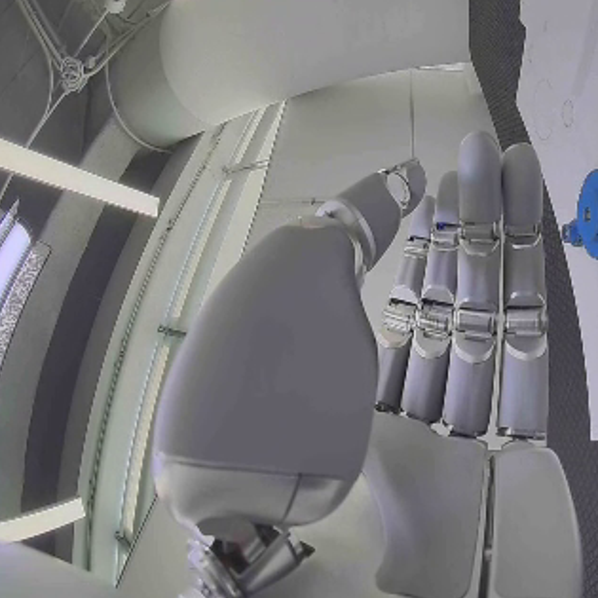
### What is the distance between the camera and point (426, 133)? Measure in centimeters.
Looks like 98.7 centimeters.

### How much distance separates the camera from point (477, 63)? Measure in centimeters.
It's roughly 37.8 centimeters from the lens.

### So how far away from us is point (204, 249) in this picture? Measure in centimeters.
Approximately 174.8 centimeters.

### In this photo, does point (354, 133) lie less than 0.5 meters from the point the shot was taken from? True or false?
False

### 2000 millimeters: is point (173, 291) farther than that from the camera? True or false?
False

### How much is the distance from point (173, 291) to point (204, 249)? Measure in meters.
Roughly 0.316 meters.

